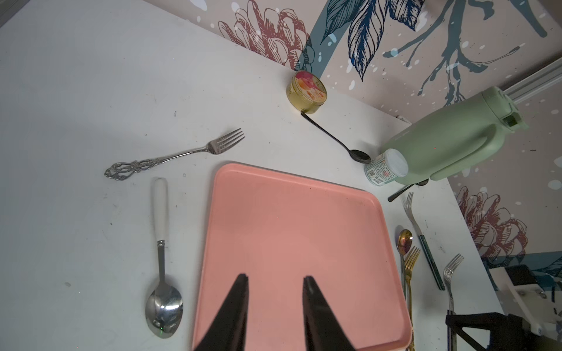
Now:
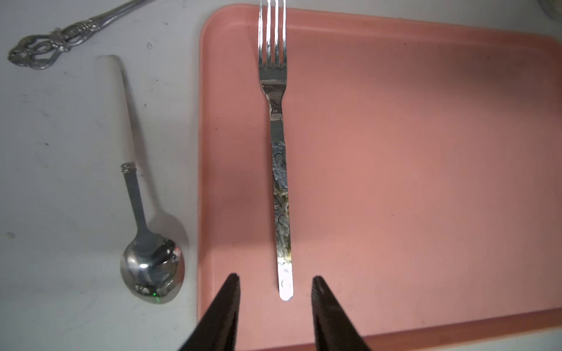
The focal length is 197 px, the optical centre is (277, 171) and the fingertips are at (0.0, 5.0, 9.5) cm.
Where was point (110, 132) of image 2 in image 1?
[153, 221]
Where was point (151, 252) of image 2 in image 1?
[165, 298]
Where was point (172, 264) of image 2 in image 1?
[178, 310]
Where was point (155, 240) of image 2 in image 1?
[170, 290]
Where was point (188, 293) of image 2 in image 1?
[182, 332]
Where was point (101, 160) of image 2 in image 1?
[144, 237]
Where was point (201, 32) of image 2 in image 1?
[213, 172]
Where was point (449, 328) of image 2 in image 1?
out of view
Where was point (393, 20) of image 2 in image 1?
[304, 177]
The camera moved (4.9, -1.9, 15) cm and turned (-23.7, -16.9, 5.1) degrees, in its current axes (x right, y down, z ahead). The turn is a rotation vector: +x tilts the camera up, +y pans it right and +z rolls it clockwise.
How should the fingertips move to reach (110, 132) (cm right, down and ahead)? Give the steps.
Match in image 1: (153, 221)
Lens distortion: small
Without the rotation = (153, 221) rotated by (23.7, 16.9, -5.1) degrees = (226, 144)
Disparity in x = 226 - 110 = 116 px
Pixels from centre = 226 - 277 = -51 px
Depth = (focal length * move right - pixels from centre * move ahead) / disparity = (197 * 4.9 - (-51) * 15) / 116 = (965.3 - (-765)) / 116 = 1730.3 / 116 = 14.9 cm
Right of the camera ≈ -12.6 cm
Down from the camera ≈ -2.7 cm
From the fingertips = (right, down, depth) - fingertips = (-12.6, -2.7, 14.9) - (0.0, 5.0, 9.5) = (-12.6, -7.7, 5.4) cm
Between the fingers? no
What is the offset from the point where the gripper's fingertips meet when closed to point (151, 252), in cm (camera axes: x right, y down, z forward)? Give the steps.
Match in image 1: (165, 298)
Lens distortion: small
Without the rotation = (165, 298) rotated by (23.7, 16.9, -5.1) degrees = (249, 201)
Disparity in x = 249 - 151 = 98 px
Pixels from centre = 249 - 277 = -28 px
Depth = (focal length * move right - pixels from centre * move ahead) / disparity = (197 * 4.9 - (-28) * 15) / 98 = (965.3 - (-420)) / 98 = 1385.3 / 98 = 14.1 cm
Right of the camera ≈ -9.0 cm
Down from the camera ≈ 5.5 cm
From the fingertips = (right, down, depth) - fingertips = (-9.0, 5.5, 14.1) - (0.0, 5.0, 9.5) = (-9.0, 0.5, 4.6) cm
Between the fingers? no
